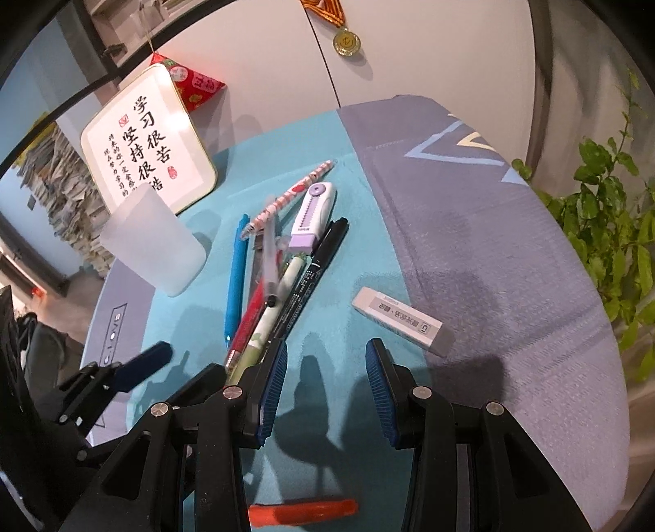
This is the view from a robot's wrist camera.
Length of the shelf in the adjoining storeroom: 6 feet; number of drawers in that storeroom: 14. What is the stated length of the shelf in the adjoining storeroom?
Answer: 6 feet
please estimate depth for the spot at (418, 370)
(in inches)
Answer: Approx. 5.0 inches
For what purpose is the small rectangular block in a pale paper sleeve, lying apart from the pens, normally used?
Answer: Rubbing out pencil marks
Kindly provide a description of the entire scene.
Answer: A table covered with a blue and greyish-purple cloth holds a group of pens, an eraser, a translucent white cup and a framed sign with handwritten Chinese characters. Black gripper fingers extend from the bottom of the view, and a leafy green plant stands to the right. A medal on a ribbon hangs against the pale surface behind the table.
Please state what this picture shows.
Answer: The picture shows a cluster of pens and other stationery on a cloth-covered table, with a black two-fingered gripper in the foreground.
